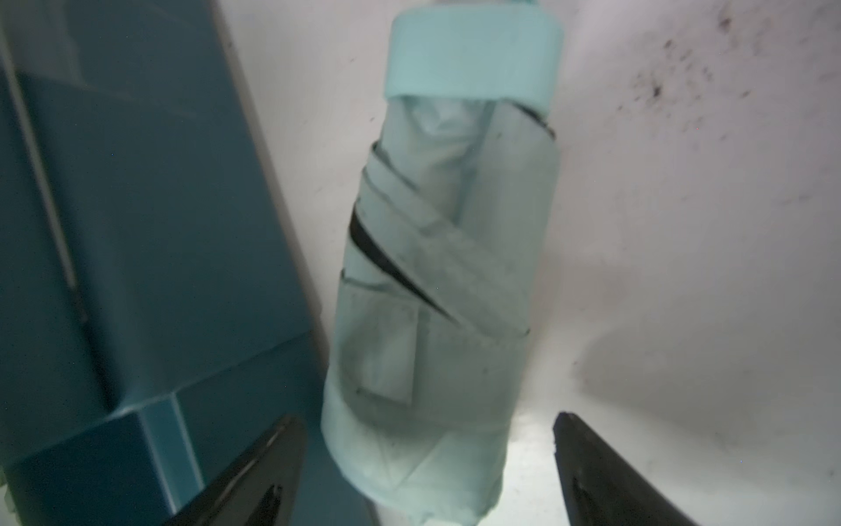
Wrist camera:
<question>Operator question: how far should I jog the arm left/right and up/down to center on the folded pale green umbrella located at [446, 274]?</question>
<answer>right: 6 mm / up: 45 mm</answer>
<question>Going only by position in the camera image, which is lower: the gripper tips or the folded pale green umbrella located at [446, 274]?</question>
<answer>the gripper tips</answer>
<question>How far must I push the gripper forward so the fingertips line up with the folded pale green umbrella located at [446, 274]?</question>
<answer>about 15 mm</answer>
